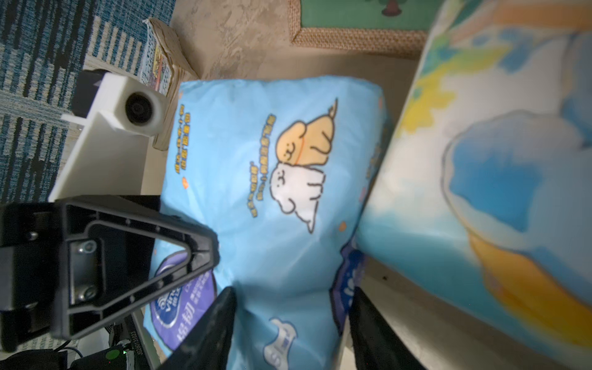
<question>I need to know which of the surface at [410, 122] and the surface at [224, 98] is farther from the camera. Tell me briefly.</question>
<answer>The surface at [224, 98] is the more distant one.</answer>
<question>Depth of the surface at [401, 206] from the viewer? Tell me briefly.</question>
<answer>Approximately 6.9 centimeters.</answer>
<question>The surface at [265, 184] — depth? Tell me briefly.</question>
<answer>Approximately 8.4 centimeters.</answer>
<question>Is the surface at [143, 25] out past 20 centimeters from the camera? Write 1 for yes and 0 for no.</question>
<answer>1</answer>
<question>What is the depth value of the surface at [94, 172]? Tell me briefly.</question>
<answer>Its depth is about 13.7 centimeters.</answer>
